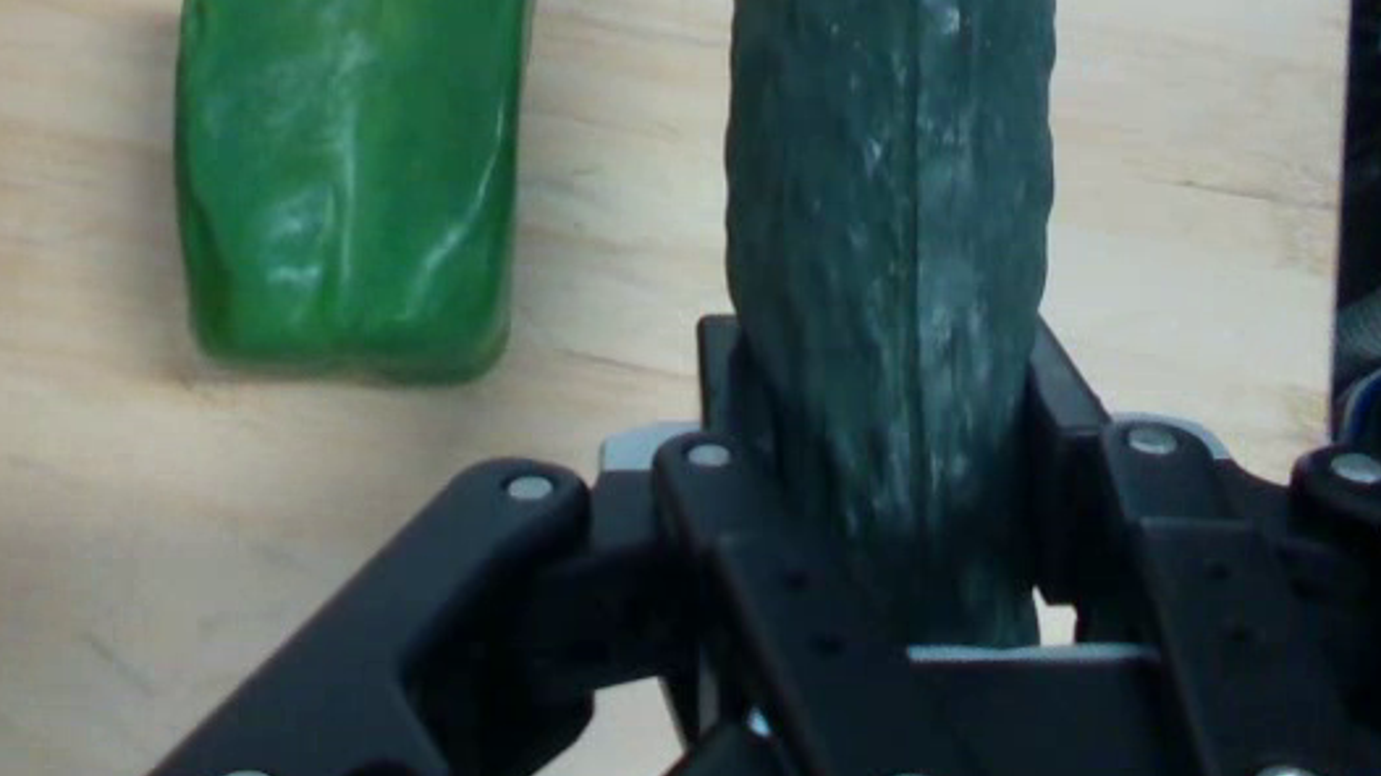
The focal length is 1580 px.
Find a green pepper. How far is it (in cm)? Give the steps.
Pixel: (349, 176)
Endpoints: (177, 130), (516, 156)
Apparent size = sqrt((516 - 177)^2 + (156 - 130)^2) = 340 px
Physical size: about 5.6 cm
Depth = focal length * physical size / apparent size = 1580 * 5.6 / 340 = 26.0 cm
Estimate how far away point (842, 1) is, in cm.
16.4
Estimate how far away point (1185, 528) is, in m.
0.124
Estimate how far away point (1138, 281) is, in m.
0.334
